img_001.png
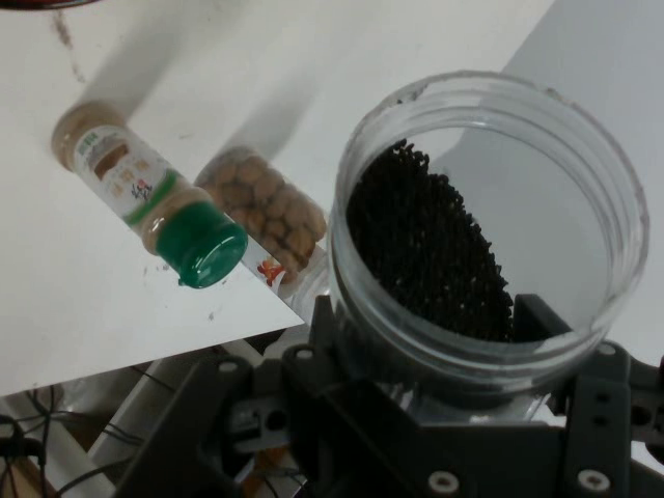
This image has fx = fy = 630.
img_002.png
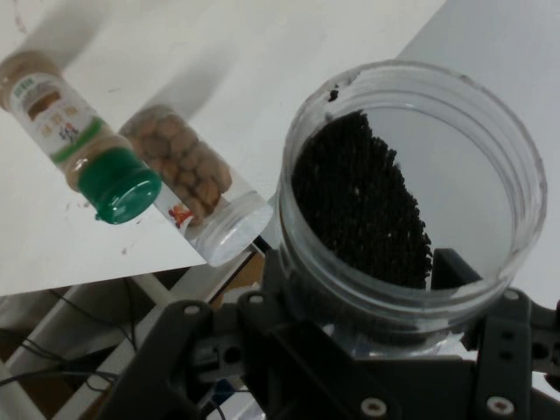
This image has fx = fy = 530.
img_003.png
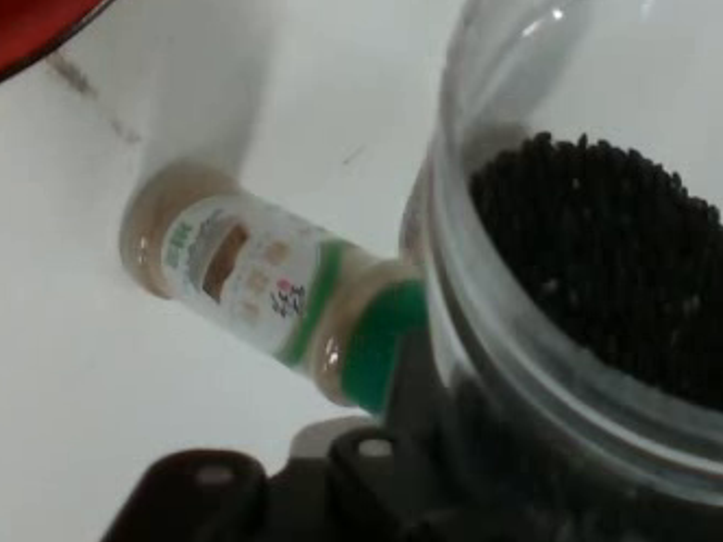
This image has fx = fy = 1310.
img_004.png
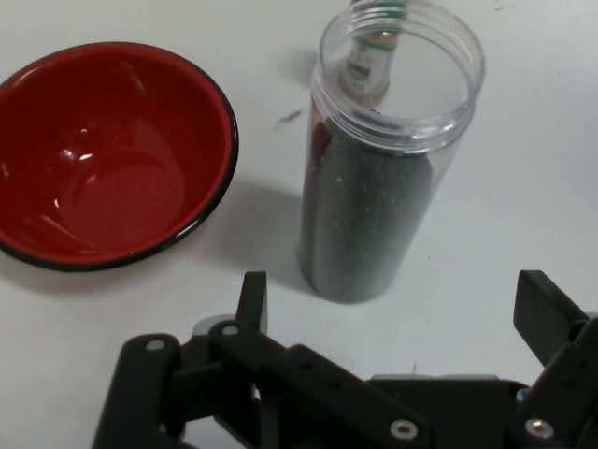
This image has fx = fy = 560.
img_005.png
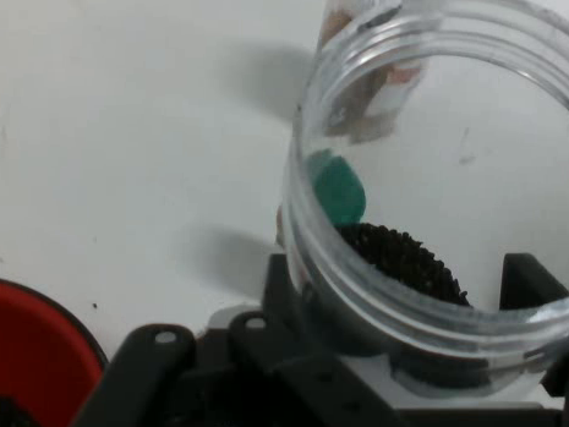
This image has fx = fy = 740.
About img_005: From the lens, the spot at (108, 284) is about 0.404 metres away.
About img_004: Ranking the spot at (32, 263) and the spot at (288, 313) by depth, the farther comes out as the spot at (288, 313).
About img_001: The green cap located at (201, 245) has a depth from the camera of 0.272 metres.
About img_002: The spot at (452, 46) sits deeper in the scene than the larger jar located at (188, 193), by 0.405 metres.
